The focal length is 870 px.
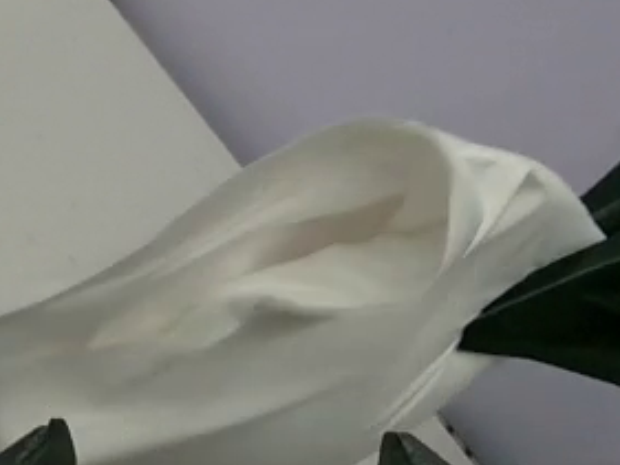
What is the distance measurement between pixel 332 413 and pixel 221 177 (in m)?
0.67

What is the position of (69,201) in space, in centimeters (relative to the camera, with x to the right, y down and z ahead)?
(-20.1, -2.5, 71.9)

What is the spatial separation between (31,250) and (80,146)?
14.2cm

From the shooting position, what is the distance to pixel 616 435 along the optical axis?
0.81m

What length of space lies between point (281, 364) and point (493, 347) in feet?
0.25

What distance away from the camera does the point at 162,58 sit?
0.98 metres

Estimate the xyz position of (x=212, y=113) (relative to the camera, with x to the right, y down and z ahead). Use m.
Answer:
(-0.107, -0.128, 0.963)

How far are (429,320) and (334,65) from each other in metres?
0.68

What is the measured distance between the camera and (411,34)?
827 mm

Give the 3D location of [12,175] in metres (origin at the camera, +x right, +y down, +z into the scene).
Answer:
(-0.242, -0.046, 0.698)

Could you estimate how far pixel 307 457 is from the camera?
0.22 meters

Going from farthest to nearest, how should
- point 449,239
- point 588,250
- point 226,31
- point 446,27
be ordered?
point 226,31 → point 446,27 → point 588,250 → point 449,239

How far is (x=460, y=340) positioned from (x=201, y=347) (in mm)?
81

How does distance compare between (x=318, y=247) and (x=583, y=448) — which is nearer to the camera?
(x=318, y=247)

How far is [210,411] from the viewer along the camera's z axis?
0.20 meters

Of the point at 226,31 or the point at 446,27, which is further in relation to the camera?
the point at 226,31

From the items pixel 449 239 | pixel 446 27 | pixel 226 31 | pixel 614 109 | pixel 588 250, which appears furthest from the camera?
pixel 226 31

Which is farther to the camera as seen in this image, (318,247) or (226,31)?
(226,31)

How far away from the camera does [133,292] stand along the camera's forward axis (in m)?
0.20

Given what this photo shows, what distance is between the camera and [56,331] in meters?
0.20

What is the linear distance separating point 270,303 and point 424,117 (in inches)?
26.28

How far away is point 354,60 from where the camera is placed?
2.828 ft

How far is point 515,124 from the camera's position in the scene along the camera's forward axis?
2.609 feet
